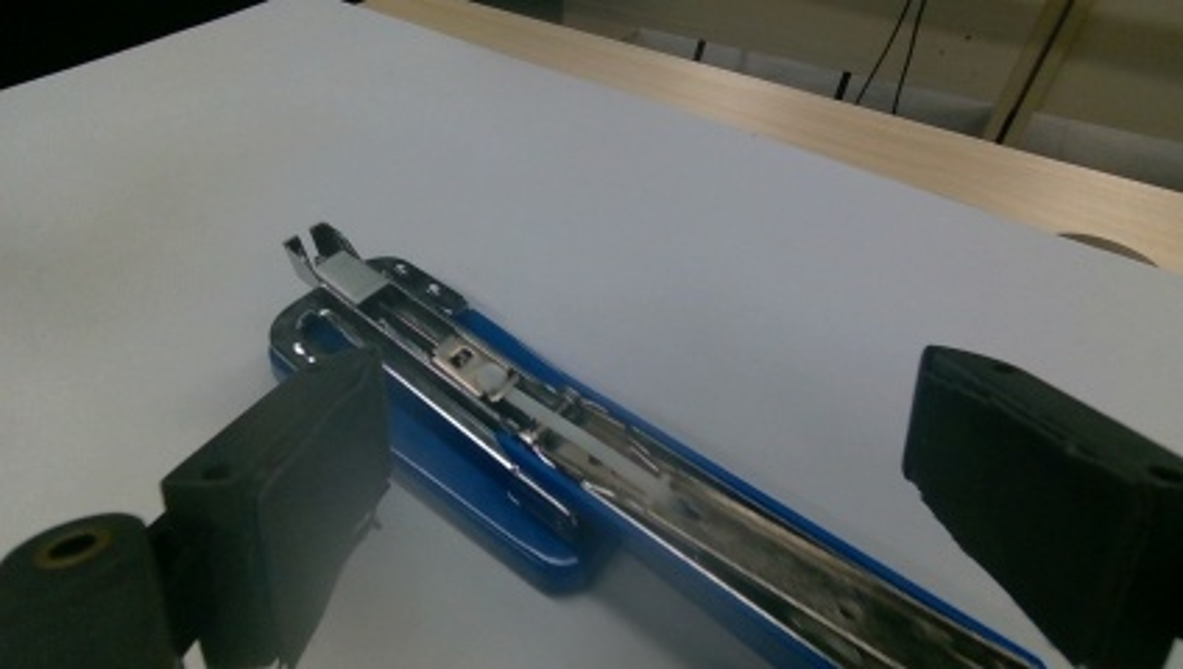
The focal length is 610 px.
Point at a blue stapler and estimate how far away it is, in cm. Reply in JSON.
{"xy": [559, 480], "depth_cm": 13.6}
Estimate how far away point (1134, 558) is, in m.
0.061
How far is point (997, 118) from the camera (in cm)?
117.8
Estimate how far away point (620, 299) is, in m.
0.219
